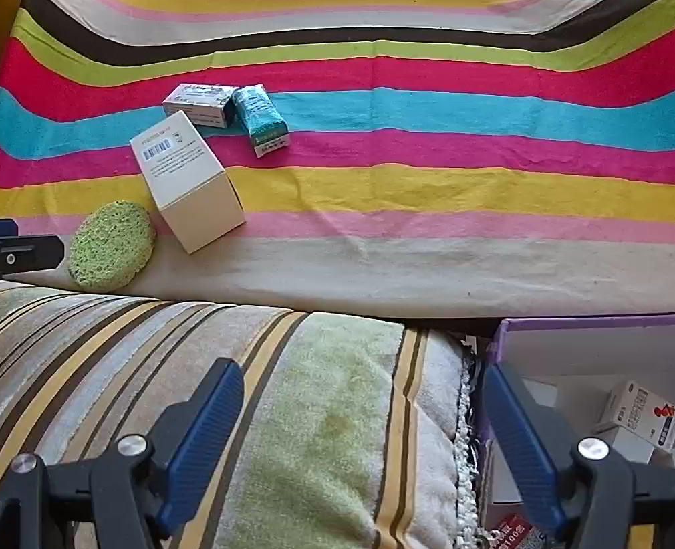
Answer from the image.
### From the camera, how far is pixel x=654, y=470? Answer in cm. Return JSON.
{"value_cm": 6.1}

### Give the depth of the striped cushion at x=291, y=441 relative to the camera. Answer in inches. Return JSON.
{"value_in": 5.5}

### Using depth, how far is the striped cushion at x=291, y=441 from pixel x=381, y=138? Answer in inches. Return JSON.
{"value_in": 10.0}

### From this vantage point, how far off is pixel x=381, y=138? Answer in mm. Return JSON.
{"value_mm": 320}

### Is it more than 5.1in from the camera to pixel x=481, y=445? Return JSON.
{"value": true}

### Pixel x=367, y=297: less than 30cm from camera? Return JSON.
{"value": true}

